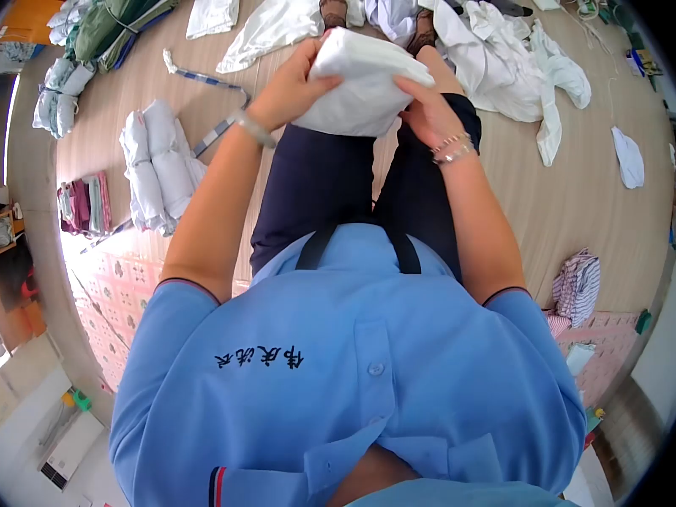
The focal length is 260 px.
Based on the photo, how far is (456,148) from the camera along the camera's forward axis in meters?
0.31

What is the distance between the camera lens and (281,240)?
408 mm

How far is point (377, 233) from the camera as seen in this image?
36.1 cm

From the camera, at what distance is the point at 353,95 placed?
0.29 m

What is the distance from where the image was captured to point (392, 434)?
0.13 metres

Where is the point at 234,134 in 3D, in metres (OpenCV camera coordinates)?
(-0.114, -0.135, 0.252)

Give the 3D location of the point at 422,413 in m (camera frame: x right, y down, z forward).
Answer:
(0.058, 0.104, 0.141)

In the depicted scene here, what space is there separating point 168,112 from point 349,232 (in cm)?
69.5

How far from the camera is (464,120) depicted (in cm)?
38.6

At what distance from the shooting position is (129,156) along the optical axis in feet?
1.75

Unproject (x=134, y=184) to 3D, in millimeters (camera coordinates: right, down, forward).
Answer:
(-573, -201, 549)

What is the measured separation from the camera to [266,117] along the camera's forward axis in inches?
9.45

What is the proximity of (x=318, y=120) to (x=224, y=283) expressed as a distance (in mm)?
248

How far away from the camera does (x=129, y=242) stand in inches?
31.75
